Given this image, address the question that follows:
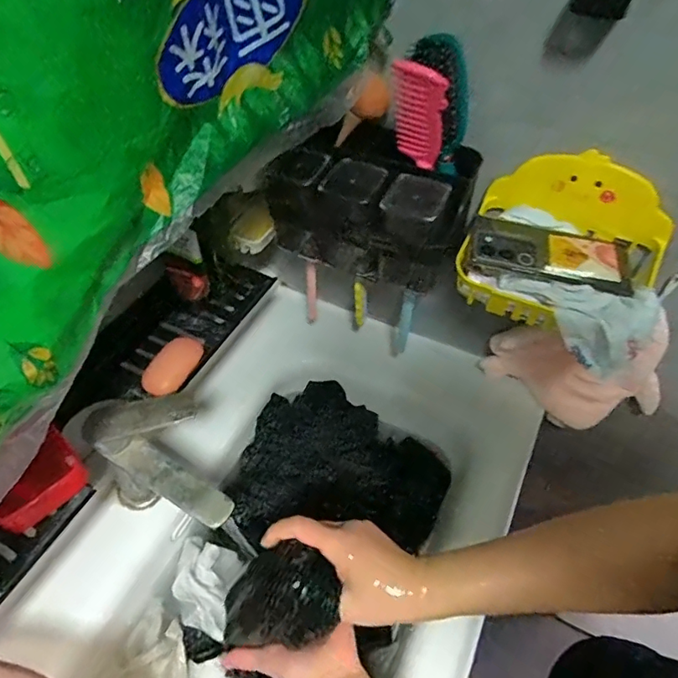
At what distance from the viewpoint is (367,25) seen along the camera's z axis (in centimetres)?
48.0

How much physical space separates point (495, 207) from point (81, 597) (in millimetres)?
682

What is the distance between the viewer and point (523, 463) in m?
0.75

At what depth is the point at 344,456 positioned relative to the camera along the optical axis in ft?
2.54

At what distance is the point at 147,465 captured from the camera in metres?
0.54

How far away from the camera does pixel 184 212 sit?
16.10 inches

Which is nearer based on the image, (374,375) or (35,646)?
(35,646)

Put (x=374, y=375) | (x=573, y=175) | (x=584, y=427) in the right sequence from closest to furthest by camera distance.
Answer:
1. (x=573, y=175)
2. (x=584, y=427)
3. (x=374, y=375)

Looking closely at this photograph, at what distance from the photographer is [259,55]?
423 millimetres

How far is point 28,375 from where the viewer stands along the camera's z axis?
30.8cm

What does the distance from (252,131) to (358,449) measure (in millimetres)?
495

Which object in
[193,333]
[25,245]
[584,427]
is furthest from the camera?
[584,427]

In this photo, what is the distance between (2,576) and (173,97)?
44.1 centimetres

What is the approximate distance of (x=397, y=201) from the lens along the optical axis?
0.53 m

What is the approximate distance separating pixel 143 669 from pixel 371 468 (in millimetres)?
378

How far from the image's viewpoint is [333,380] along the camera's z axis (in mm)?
814

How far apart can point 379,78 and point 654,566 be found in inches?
18.95

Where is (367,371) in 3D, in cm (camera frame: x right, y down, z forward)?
(4.4, 5.2, 81.5)

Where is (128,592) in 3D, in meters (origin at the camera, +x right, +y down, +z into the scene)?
(-0.267, 0.322, 0.646)

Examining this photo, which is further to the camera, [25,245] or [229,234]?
[229,234]

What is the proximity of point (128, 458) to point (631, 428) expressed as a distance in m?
0.65

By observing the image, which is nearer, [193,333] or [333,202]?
[333,202]

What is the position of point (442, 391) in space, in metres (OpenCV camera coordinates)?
(0.158, 0.080, 0.790)
